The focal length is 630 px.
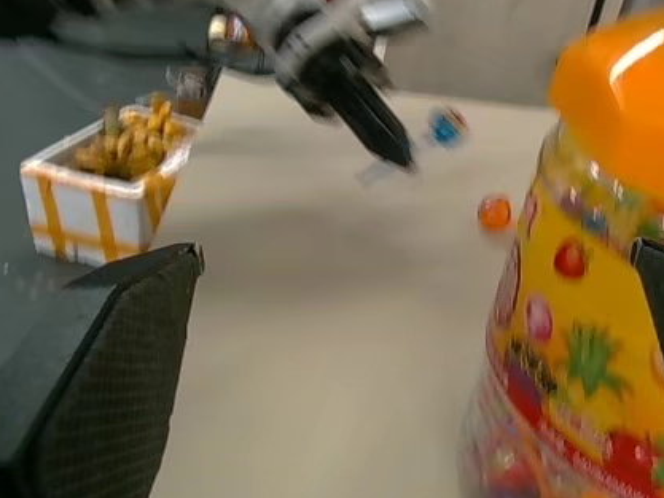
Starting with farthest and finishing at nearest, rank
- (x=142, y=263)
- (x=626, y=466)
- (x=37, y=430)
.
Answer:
(x=626, y=466) > (x=142, y=263) > (x=37, y=430)

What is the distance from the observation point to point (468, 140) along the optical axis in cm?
61.8

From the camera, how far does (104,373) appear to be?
71 millimetres

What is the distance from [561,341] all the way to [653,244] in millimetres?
117

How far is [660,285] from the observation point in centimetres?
9.4

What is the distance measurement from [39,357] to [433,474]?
260 millimetres

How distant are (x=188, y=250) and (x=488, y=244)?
15.48 inches

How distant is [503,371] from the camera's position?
24.5 centimetres

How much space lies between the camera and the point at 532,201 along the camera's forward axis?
0.23m

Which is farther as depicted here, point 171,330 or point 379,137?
point 379,137

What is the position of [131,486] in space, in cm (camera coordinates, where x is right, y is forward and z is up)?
(-2.3, 7.6, -2.8)

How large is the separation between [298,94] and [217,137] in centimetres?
16.0

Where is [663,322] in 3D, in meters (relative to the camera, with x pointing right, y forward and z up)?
(0.051, 0.093, -0.011)

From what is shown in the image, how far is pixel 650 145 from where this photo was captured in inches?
6.33

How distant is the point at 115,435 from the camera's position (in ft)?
0.24

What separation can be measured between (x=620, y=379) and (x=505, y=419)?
0.243 feet

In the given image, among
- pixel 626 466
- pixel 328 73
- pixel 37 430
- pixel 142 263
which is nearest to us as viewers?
pixel 37 430

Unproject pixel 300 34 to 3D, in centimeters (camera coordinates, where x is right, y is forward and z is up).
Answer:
(-2.2, 42.5, 14.7)

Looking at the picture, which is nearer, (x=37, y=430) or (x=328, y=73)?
(x=37, y=430)

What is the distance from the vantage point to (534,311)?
8.63 inches

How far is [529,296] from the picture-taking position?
0.725 ft

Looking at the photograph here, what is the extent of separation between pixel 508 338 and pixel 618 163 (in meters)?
0.09
